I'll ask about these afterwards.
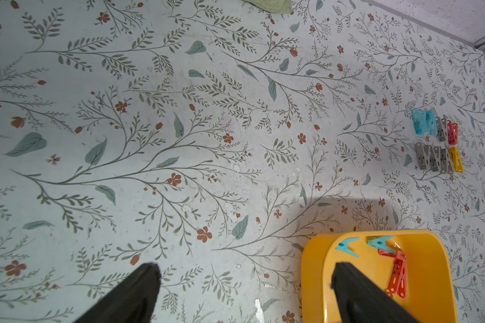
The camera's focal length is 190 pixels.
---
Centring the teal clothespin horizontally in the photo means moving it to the left.
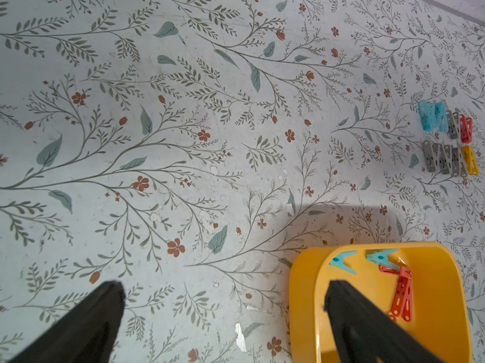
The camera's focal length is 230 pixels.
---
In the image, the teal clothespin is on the right.
